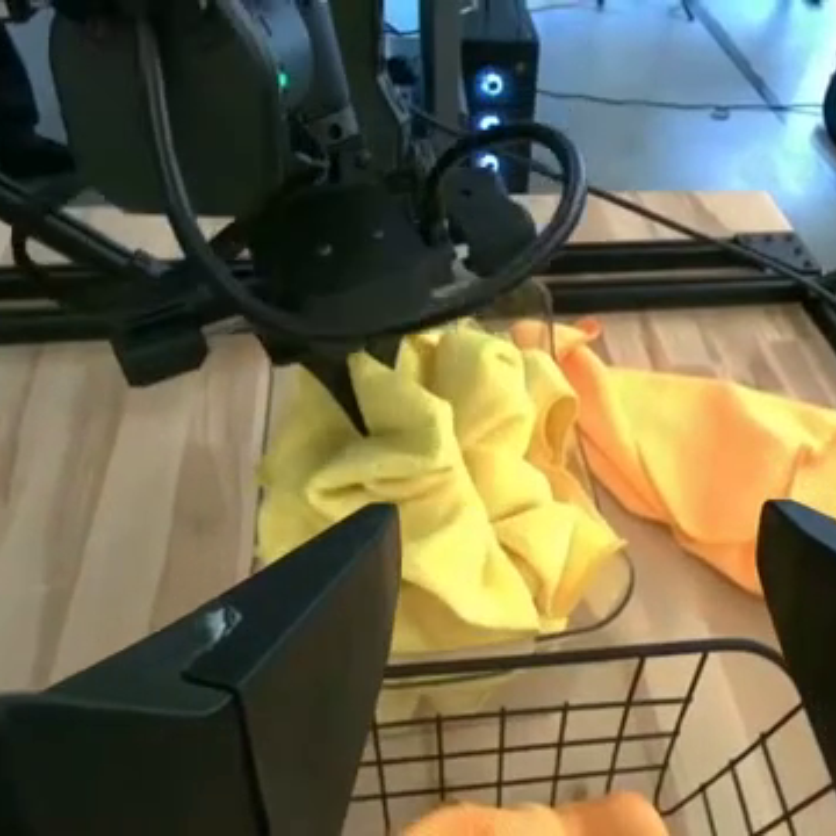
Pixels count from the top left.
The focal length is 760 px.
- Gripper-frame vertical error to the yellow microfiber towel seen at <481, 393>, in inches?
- 2.6 in down
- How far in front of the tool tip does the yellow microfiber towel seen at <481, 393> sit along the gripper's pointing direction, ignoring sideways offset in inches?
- 10.0 in
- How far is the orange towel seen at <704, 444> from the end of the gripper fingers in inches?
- 15.5 in
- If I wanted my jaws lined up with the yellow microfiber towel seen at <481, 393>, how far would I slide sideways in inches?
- 1.3 in left
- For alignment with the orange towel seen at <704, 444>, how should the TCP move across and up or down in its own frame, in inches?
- 4.1 in right, then 5.4 in down
